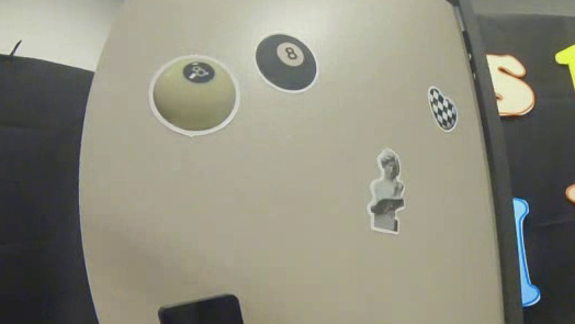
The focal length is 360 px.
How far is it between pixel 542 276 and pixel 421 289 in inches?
25.19

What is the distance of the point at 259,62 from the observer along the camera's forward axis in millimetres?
208

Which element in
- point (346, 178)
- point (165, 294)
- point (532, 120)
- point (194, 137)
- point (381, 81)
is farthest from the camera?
point (532, 120)

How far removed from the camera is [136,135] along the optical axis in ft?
0.524

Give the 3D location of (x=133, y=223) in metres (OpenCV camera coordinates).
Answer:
(-0.072, 0.025, 0.148)

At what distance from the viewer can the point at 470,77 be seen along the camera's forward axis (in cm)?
34.4

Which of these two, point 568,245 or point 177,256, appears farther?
point 568,245

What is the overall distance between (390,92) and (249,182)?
14.5 centimetres

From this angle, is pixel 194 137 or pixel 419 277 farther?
pixel 419 277

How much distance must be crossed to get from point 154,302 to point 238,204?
0.068 m

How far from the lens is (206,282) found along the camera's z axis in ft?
0.516

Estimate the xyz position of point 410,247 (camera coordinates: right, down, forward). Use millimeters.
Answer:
(88, 70, 234)

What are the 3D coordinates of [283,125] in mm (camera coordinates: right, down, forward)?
(-3, -24, 205)

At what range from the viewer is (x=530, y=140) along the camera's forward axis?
72.6cm

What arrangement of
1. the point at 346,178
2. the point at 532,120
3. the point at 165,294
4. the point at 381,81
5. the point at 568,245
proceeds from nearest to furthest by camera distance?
the point at 165,294 → the point at 346,178 → the point at 381,81 → the point at 568,245 → the point at 532,120

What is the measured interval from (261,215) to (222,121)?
0.061 metres

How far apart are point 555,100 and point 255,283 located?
957mm

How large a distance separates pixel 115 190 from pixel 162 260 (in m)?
0.042

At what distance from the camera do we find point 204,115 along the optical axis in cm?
18.1

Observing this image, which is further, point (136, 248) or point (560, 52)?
point (560, 52)

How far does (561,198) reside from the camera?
2.145 feet

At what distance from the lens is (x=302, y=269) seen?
18.6 centimetres

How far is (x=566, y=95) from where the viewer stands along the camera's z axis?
28.94 inches
